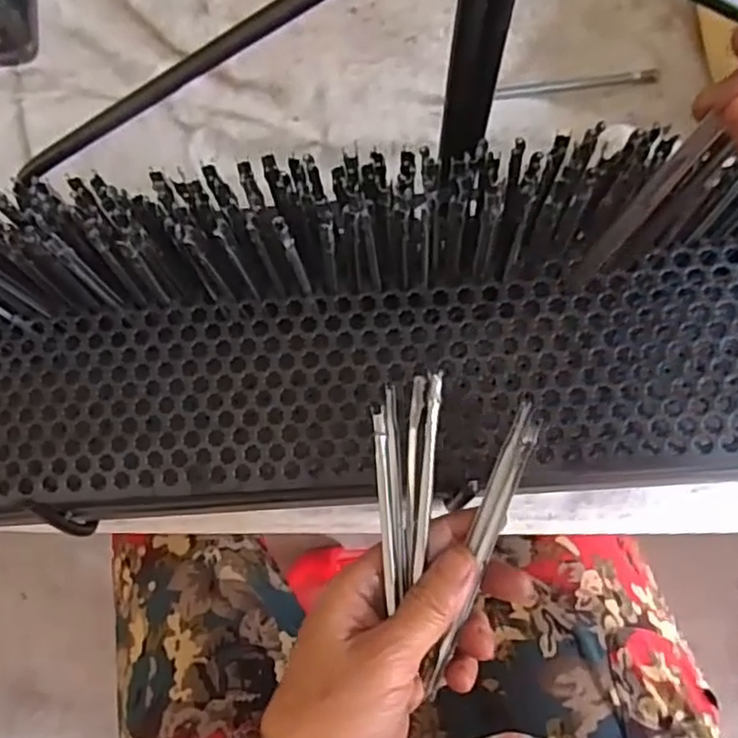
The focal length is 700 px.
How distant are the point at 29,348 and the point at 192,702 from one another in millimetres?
242

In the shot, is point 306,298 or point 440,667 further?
point 306,298

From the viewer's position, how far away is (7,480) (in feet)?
1.051

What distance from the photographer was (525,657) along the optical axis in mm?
411

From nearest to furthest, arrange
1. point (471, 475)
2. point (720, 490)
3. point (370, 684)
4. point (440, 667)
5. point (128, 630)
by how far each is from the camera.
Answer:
point (370, 684) < point (440, 667) < point (471, 475) < point (720, 490) < point (128, 630)

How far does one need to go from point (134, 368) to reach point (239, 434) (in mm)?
62

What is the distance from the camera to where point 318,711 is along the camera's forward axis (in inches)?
9.68

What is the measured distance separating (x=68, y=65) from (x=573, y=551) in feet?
1.494

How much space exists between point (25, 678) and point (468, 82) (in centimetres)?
95.2

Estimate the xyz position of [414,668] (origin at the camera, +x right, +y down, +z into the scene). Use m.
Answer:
(0.017, 0.118, 0.260)

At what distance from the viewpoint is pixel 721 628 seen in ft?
3.168

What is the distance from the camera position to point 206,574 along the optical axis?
0.465 m

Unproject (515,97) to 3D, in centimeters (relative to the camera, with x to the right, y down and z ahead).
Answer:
(8.7, -16.1, 46.0)

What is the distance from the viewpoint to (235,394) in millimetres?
330

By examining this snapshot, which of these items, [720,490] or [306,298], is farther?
[720,490]

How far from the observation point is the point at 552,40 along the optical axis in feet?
1.564

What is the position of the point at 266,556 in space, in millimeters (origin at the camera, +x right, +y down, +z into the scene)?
(-78, 142, 502)

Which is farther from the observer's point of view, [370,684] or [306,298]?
[306,298]

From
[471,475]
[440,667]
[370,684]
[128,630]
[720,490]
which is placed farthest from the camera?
[128,630]

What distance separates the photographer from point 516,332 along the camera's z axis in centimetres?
33.7

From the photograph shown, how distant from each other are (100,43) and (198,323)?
0.829 ft

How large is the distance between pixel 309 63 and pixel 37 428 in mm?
279

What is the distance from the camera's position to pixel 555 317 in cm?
33.8
